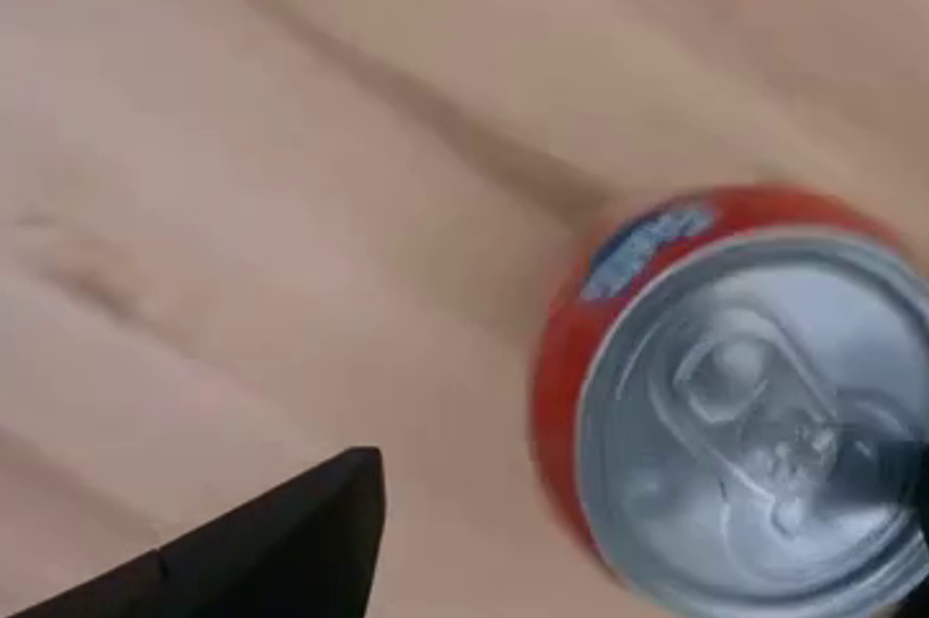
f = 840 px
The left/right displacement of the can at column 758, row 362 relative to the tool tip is 0.012 meters to the right.
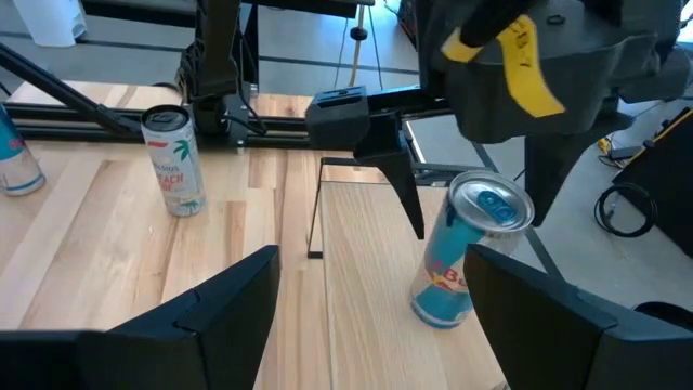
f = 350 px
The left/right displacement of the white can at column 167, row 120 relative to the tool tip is 0.222 meters to the left.
